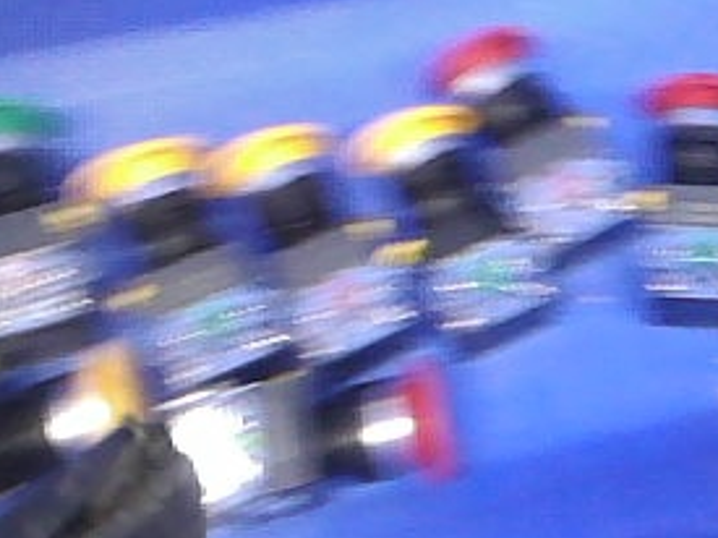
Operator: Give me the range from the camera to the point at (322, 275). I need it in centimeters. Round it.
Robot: Roughly 39 cm.
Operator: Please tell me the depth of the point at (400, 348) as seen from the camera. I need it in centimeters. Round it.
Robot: Maybe 39 cm.
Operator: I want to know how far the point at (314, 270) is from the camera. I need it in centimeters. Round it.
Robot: The depth is 39 cm.
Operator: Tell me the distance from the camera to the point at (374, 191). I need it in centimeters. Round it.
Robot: The camera is 42 cm from the point at (374, 191).
